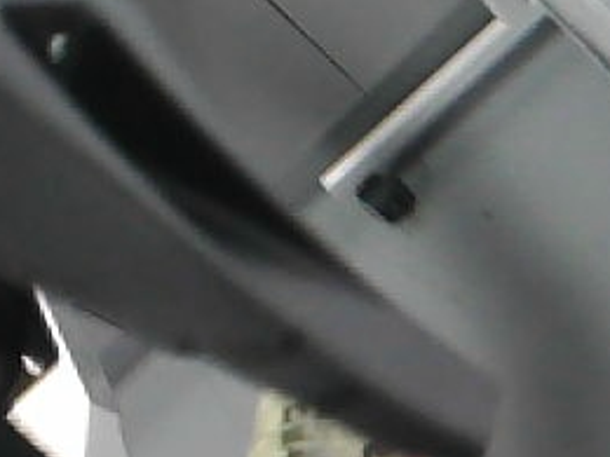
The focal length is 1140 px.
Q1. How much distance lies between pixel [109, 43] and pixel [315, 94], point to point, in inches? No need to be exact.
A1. 46

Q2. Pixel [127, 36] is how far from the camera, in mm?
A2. 157

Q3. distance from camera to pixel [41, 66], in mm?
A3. 144

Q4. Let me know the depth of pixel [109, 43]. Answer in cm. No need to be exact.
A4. 15

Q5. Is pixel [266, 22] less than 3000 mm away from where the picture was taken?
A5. Yes.

